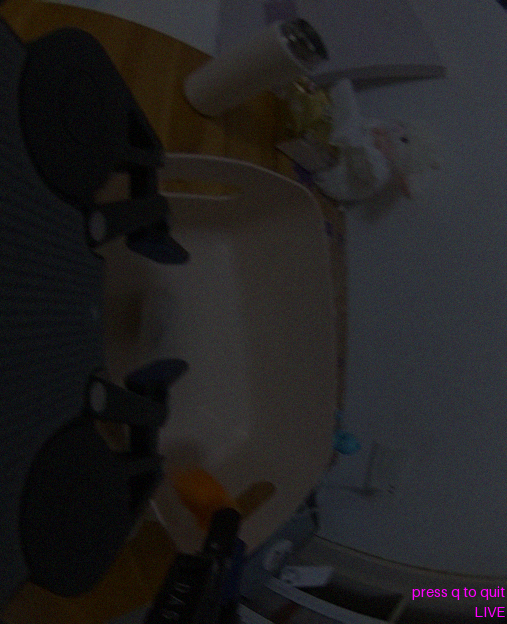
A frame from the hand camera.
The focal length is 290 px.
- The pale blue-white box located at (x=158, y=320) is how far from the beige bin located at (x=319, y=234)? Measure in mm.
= 157
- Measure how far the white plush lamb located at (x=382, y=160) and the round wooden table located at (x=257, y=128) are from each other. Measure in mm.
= 202
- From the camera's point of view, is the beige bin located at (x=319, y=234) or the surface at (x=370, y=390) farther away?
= surface at (x=370, y=390)
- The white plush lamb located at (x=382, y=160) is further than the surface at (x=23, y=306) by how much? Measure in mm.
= 342
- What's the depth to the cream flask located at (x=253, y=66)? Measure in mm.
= 195
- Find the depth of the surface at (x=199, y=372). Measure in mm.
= 292
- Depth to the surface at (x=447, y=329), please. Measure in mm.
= 443
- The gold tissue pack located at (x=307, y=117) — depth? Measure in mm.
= 350
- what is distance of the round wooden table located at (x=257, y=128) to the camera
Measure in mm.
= 344
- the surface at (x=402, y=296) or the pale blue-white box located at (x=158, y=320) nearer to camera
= pale blue-white box located at (x=158, y=320)
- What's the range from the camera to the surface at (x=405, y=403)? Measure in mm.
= 507
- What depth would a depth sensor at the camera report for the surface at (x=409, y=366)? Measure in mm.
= 498
